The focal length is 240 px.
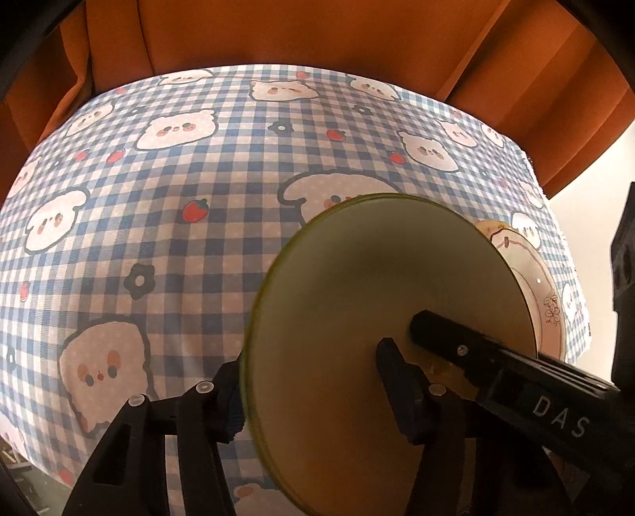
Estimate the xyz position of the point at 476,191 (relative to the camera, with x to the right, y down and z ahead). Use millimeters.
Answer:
(230, -126, 291)

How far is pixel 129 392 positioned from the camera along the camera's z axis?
116mm

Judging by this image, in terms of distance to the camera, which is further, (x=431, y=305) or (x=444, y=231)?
(x=431, y=305)

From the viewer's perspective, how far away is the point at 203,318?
0.493ft

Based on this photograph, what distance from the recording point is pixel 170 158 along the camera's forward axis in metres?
0.192

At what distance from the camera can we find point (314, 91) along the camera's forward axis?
0.967ft

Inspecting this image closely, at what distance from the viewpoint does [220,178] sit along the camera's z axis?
7.68 inches

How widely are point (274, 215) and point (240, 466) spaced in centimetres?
19.0

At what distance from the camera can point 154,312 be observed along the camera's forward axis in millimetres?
142

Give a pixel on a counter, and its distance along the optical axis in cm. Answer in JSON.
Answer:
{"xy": [166, 222], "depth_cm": 16.8}

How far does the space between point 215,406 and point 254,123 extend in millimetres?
280

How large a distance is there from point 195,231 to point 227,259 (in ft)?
0.121

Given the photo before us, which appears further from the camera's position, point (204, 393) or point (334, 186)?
point (334, 186)

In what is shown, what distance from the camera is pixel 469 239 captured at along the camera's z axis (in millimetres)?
97

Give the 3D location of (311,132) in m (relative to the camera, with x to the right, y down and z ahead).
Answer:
(-0.010, -0.167, 0.247)

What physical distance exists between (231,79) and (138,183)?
24.6 cm

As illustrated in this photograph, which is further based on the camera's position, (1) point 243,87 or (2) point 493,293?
(1) point 243,87

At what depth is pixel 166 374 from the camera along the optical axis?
13.0 centimetres
